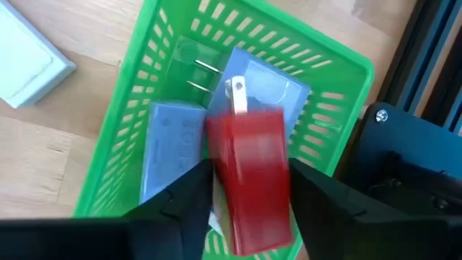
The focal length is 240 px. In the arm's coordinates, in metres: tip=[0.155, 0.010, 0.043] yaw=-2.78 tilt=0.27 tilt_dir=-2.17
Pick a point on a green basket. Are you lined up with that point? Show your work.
Green basket: at (188, 29)
Where the gripper would land: (252, 169)
Gap right in the picture ≈ -0.024 m
Gap up in the picture ≈ 0.069 m
Picture right, in the arm's axes = (cos(yaw), sin(yaw)) = (cos(-2.78), sin(-2.78)) = (-0.935, -0.354)
Picture up, in the arm's axes = (-sin(yaw), cos(yaw)) = (0.354, -0.935)
Move = gap right × picture right + gap up × picture up = -0.024 × (-0.935, -0.354) + 0.069 × (0.354, -0.935) = (0.047, -0.056) m
New position = tip + move = (0.155, 0.010) + (0.047, -0.056) = (0.202, -0.046) m
Distance to move = √(0.047² + (-0.056)²) = 0.073 m
Lined up (within 0.02 m)? 0.073 ≥ 0.02, so no
